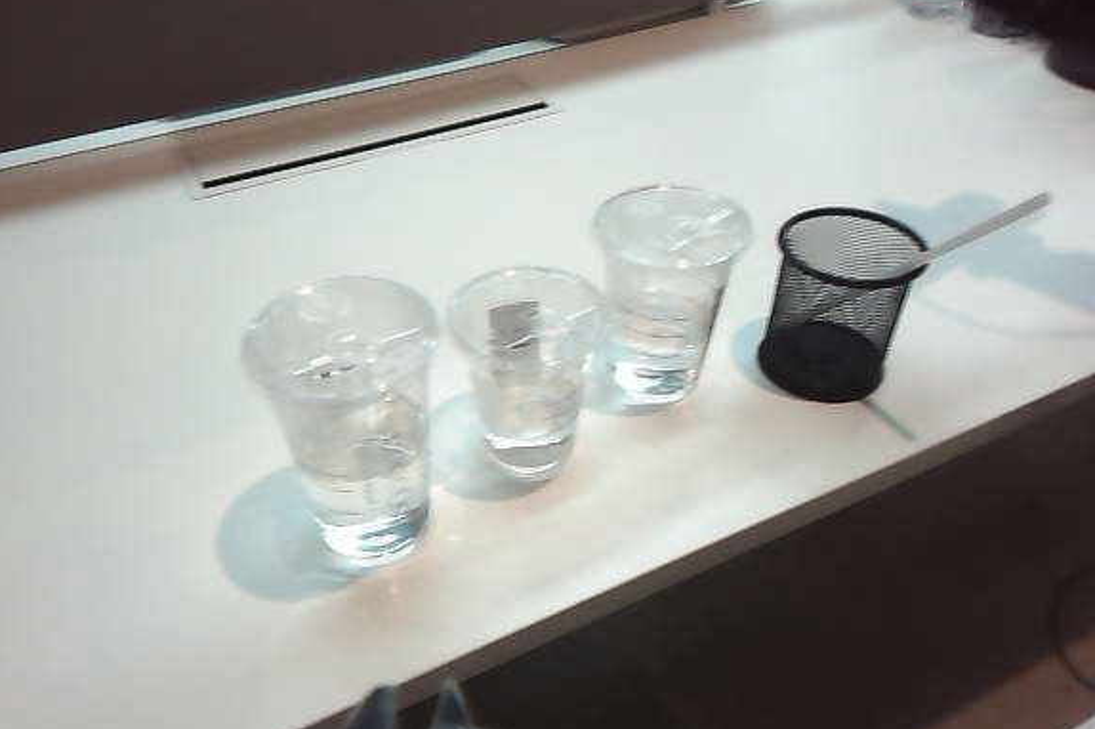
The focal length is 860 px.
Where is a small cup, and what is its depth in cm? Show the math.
Location: (525, 323)
Endpoints: (525, 268), (525, 478)
Apparent span = 478 - 268 = 210 px
Real span: about 12.8 cm
Distance = focal length * real span / apparent span = 860 * 12.8 / 210 = 52.4 cm
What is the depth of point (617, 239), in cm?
52.6
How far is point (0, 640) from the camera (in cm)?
46.7
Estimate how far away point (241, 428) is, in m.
0.583
